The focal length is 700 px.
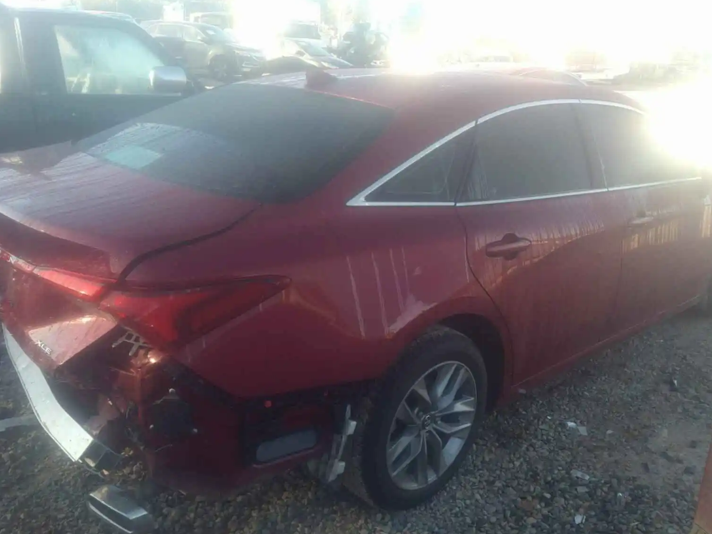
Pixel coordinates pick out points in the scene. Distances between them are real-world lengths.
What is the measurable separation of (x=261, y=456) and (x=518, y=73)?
12.8 ft

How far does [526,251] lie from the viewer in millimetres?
2894

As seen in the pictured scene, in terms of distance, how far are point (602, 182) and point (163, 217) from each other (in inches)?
86.6

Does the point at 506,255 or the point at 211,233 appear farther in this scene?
the point at 506,255

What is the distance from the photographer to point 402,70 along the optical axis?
3.57 m

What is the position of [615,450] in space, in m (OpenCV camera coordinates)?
(1.26, 0.89, 3.34)

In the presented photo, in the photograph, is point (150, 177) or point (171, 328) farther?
point (150, 177)

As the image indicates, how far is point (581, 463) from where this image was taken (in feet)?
10.5

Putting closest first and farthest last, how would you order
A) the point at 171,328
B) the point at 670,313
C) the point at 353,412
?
the point at 171,328, the point at 353,412, the point at 670,313

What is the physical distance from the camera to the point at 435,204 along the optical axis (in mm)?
2667

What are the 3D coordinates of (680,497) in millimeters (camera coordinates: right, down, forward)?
(1426, 1014, 3012)

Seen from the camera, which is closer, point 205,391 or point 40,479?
point 205,391

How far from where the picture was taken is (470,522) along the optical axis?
2791mm

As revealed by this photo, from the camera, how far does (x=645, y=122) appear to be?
3840 mm

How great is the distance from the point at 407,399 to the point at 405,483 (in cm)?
36

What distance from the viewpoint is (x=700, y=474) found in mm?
3189

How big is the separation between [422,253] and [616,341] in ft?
5.64

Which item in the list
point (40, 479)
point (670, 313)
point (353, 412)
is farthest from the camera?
point (670, 313)

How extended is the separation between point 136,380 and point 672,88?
2962cm

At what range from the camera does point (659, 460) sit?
10.8 ft

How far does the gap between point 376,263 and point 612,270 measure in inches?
61.4

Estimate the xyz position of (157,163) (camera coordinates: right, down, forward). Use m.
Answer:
(-0.77, -0.40, 2.74)

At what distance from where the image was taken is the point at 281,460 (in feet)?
7.58
